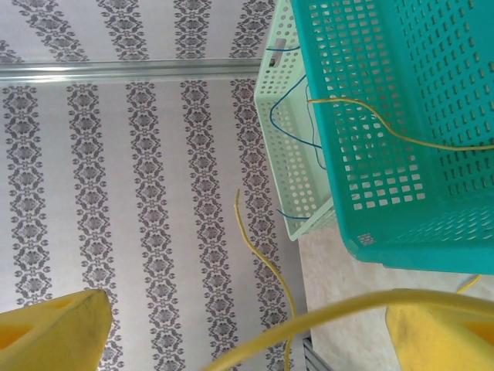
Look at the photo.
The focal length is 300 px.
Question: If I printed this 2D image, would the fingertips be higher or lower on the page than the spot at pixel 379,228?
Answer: lower

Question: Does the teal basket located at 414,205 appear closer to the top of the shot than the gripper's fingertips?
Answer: yes

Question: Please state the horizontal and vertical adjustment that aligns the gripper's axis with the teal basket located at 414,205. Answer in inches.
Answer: right by 6.9, then down by 3.2

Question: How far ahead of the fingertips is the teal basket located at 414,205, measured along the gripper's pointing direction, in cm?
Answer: 20.7

